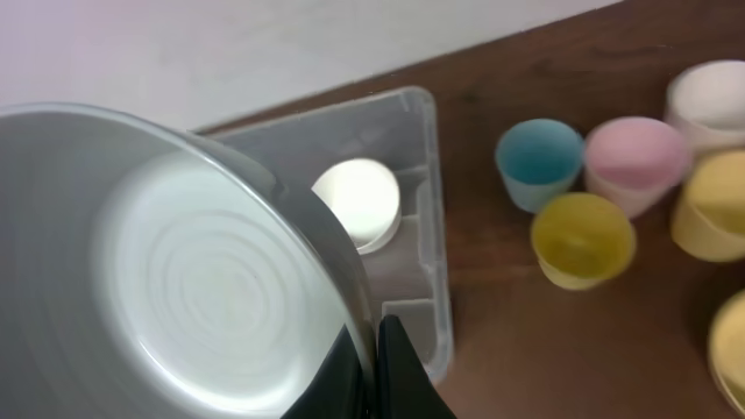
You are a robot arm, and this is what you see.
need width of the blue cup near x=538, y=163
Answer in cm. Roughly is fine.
about 8 centimetres
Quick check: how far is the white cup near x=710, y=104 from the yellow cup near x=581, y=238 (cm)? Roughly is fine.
about 16 centimetres
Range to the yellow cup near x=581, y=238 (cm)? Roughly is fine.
about 36 centimetres
